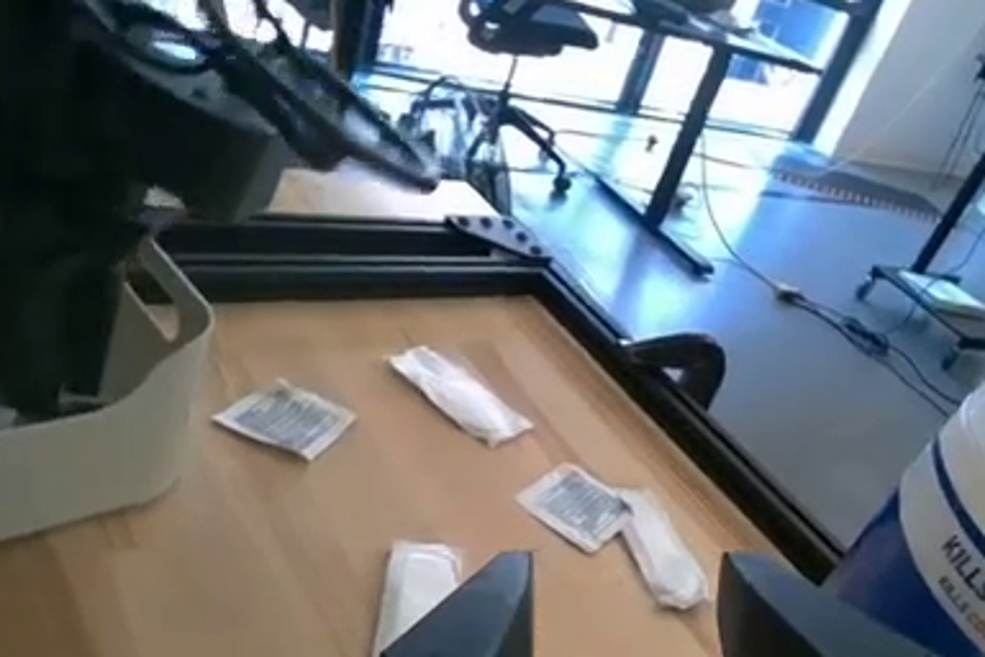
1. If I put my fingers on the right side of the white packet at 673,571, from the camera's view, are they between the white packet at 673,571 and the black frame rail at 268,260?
No
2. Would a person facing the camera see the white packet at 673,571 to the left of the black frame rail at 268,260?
Yes
